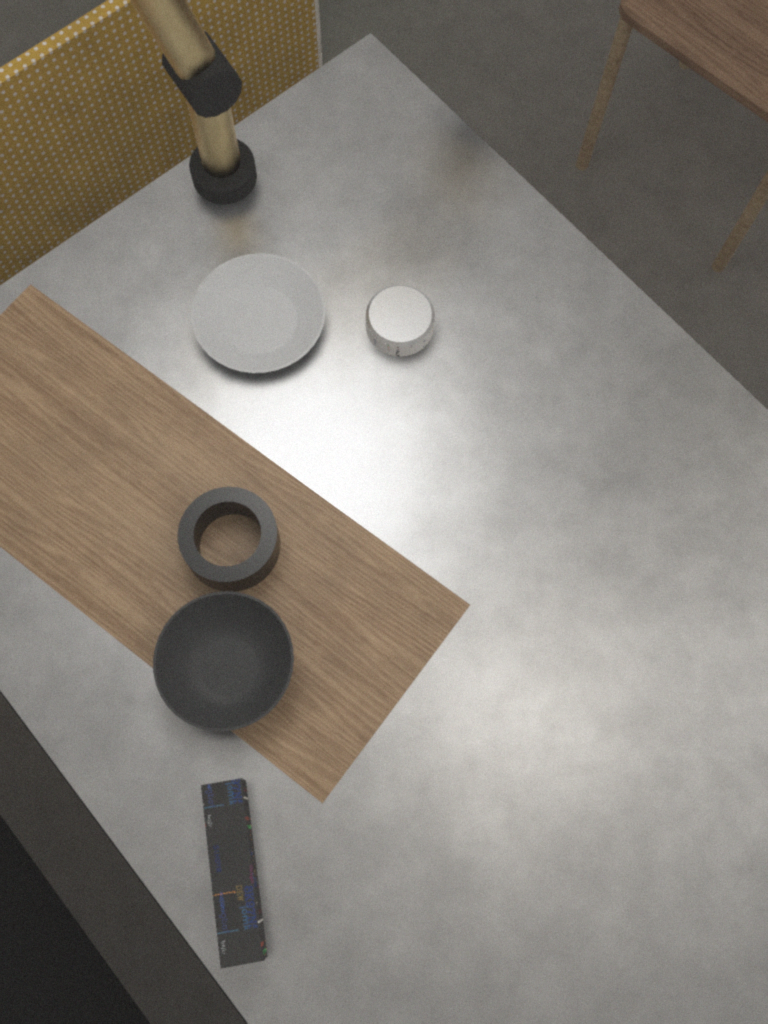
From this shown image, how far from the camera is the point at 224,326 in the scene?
126.9 centimetres

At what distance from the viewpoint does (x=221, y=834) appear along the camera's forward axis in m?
1.048

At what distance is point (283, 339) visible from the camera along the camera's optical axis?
126.4cm

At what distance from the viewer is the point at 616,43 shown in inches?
75.33

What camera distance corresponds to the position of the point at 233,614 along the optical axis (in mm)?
1142

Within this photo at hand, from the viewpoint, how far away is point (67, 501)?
1199mm

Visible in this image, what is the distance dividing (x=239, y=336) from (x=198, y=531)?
10.35 inches

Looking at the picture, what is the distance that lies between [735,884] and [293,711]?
506mm

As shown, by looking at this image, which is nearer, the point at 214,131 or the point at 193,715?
the point at 193,715

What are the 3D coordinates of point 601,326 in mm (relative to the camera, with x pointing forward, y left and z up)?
(1280, -274, 234)

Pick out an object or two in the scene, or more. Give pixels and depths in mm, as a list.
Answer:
- box [233, 873]: 1036 mm

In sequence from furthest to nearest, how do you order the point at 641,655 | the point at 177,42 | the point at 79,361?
the point at 79,361 > the point at 641,655 > the point at 177,42

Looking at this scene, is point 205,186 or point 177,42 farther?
point 205,186

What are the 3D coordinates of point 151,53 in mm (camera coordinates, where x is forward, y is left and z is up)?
(1366, 312, 616)

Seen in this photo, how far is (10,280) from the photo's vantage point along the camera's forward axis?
4.231 ft

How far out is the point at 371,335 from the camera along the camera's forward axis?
4.087ft

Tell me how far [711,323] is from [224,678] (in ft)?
4.807

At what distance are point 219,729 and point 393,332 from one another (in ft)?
1.675
